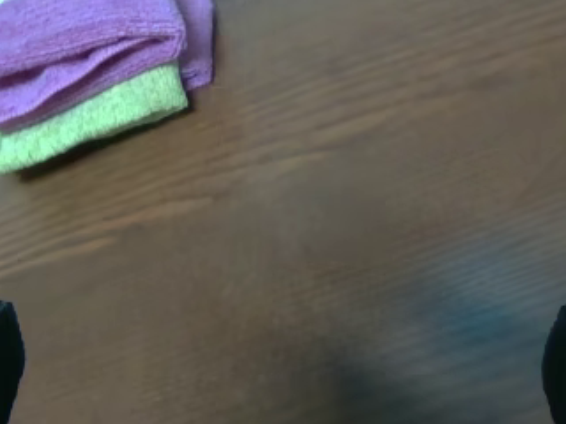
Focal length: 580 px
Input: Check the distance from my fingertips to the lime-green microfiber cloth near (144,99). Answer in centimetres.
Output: approx. 29.9 cm
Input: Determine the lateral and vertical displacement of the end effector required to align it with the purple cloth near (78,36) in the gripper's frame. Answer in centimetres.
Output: 12.3 cm to the left / 3.3 cm down
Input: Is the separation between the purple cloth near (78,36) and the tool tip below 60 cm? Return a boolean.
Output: true
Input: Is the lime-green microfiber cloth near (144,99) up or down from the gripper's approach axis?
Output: down
